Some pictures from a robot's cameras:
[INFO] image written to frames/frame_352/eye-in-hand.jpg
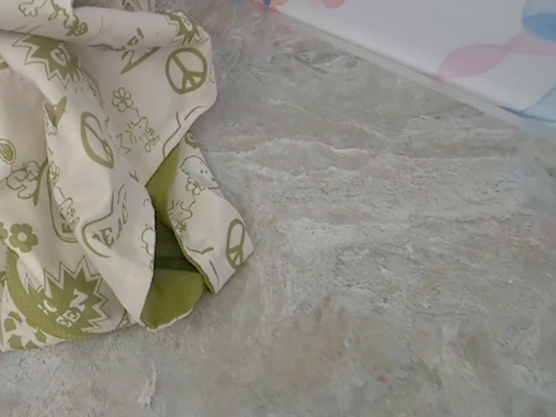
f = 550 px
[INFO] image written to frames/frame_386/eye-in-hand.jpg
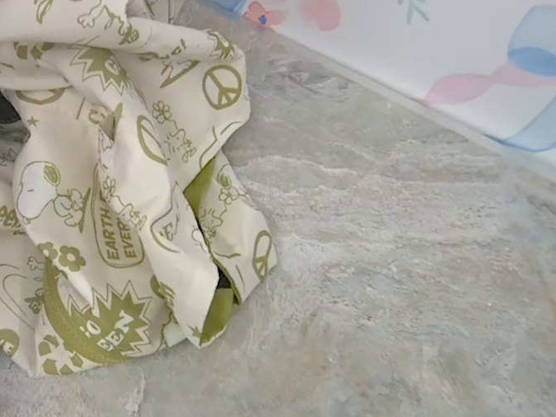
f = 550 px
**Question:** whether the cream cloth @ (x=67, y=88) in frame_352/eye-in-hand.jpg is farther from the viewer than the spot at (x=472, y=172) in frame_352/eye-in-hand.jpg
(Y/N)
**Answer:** N

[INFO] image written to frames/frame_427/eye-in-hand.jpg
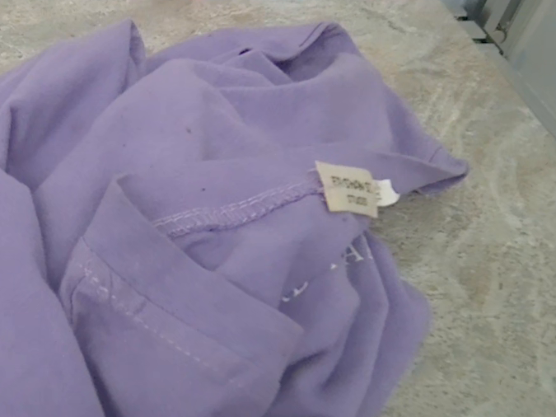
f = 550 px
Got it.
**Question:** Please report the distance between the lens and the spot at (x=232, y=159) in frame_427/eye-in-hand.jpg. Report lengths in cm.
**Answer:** 19.1 centimetres

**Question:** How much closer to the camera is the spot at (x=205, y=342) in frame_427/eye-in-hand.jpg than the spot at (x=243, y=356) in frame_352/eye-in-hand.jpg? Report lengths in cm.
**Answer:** 20.4 centimetres

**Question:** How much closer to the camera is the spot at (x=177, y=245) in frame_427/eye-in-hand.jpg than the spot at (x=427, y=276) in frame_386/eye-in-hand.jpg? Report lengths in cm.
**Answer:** 26.5 centimetres

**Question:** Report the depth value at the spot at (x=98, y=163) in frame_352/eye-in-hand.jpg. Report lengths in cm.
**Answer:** 27.6 centimetres

